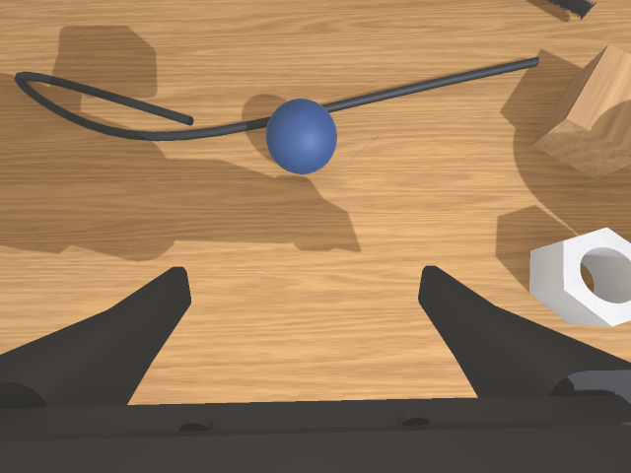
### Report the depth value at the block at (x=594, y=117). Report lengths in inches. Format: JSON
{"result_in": 5.4}

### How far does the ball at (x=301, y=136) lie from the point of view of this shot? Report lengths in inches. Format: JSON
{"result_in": 4.9}

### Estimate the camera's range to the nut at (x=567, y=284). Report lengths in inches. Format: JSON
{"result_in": 4.6}

